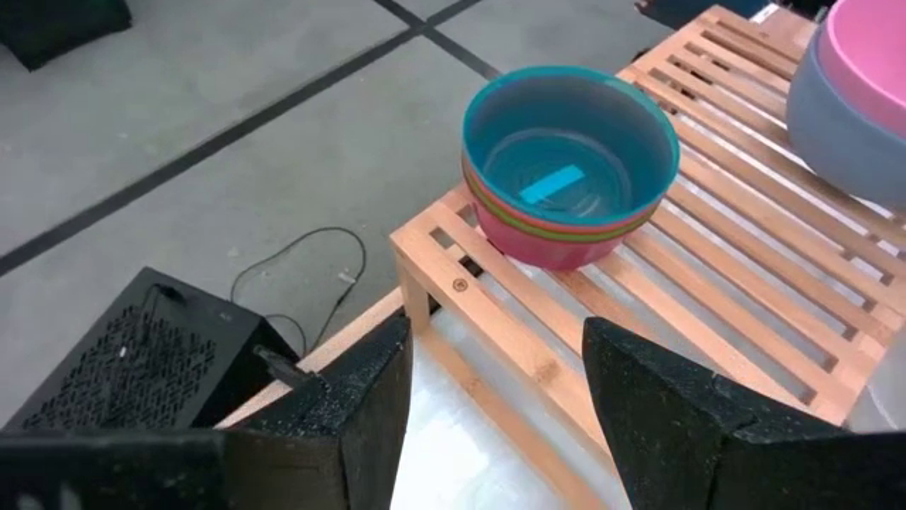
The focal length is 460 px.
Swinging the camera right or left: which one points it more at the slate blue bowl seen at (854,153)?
Right
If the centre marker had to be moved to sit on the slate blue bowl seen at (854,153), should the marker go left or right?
Right
